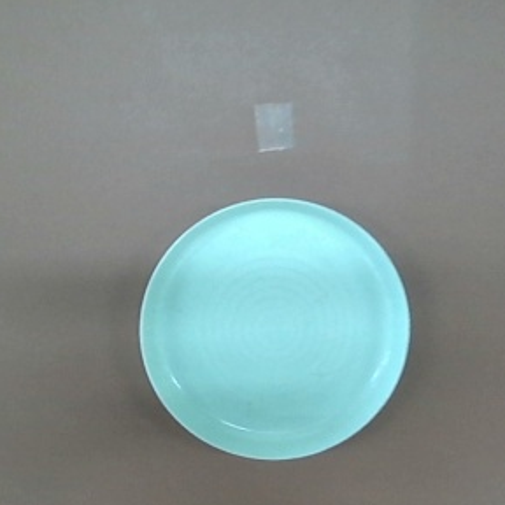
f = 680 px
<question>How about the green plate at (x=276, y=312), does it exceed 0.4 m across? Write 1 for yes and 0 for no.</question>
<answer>0</answer>
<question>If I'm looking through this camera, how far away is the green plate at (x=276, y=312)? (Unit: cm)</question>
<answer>47.5 cm</answer>
